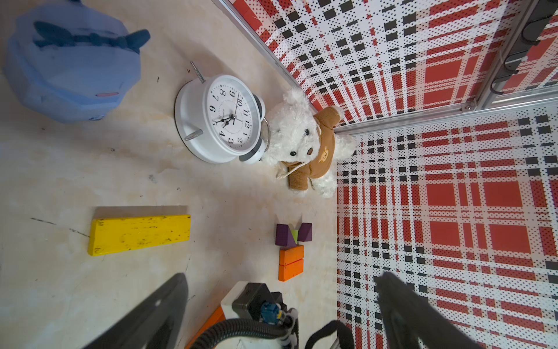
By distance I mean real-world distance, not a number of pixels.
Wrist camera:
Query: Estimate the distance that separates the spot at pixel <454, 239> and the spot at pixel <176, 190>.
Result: The real-world distance between the spot at pixel <454, 239> and the spot at pixel <176, 190> is approximately 76.8 centimeters.
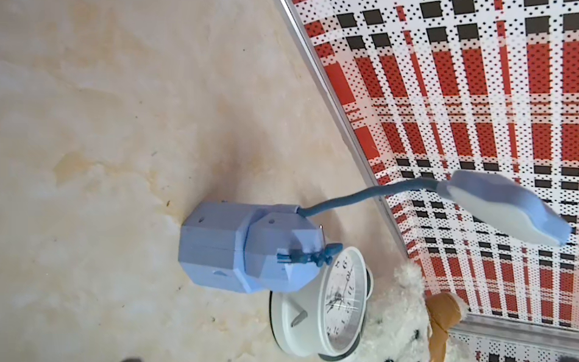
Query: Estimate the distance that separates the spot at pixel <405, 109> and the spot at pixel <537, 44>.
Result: The real-world distance between the spot at pixel <405, 109> and the spot at pixel <537, 44> is approximately 18.4 centimeters.
